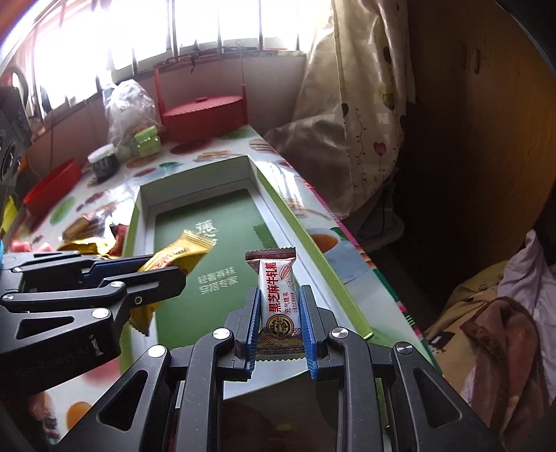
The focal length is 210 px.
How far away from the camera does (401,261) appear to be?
824mm

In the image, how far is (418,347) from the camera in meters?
0.119

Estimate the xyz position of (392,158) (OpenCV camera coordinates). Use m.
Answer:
(0.330, -0.224, 0.521)

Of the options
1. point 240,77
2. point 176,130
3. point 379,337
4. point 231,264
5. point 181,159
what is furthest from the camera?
point 240,77

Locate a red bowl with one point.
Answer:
(52, 184)

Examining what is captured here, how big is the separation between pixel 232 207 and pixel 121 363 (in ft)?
0.627

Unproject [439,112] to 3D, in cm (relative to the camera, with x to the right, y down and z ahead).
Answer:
(54.6, -41.8, 46.8)

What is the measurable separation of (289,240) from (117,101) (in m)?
0.547

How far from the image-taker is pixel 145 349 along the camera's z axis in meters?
0.123

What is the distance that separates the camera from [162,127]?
1.385ft

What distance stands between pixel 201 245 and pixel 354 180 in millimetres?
501

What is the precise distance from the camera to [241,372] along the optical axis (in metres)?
0.065

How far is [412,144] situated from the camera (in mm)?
635

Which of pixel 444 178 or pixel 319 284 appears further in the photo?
pixel 444 178

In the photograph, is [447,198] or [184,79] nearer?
[184,79]

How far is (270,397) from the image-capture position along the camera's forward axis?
0.105 m

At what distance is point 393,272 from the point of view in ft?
2.740

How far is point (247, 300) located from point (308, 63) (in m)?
0.777
